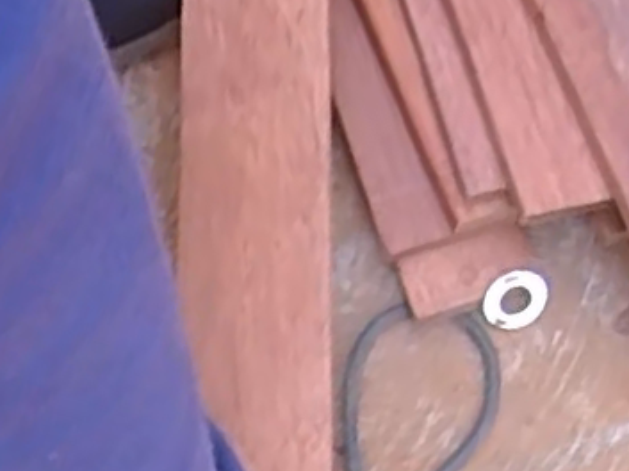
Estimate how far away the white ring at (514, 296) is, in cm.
53.2
